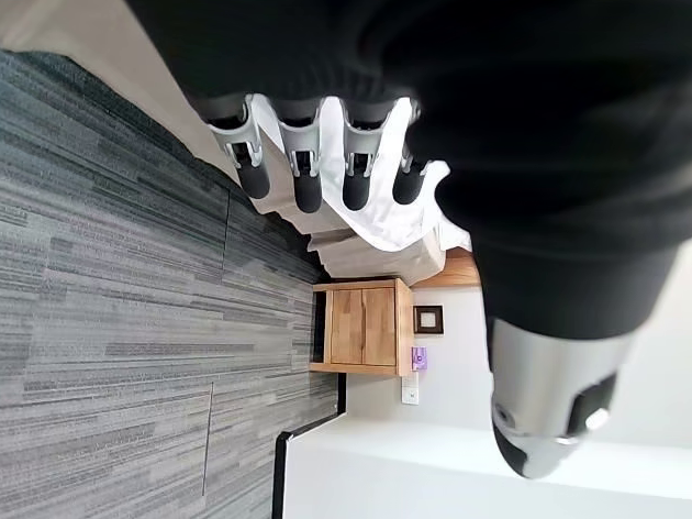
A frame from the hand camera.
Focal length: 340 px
Let me know the depth of the surface at (81,218).
A: 289.1cm
B: 69.3cm
C: 33.9cm
D: 141.5cm

B

Estimate depth: the surface at (180,315).
A: 218.1cm
B: 87.8cm
C: 138.4cm
D: 55.8cm

B

am i right that the surface at (374,500) is further from camera than the surface at (79,231)
A: Yes
B: No

A

Which is farther out, the surface at (278,286) or the surface at (420,321)?
A: the surface at (420,321)
B: the surface at (278,286)

A

What's the camera's distance to the surface at (376,426)?
A: 54.5cm
B: 89.1cm
C: 145.6cm

C

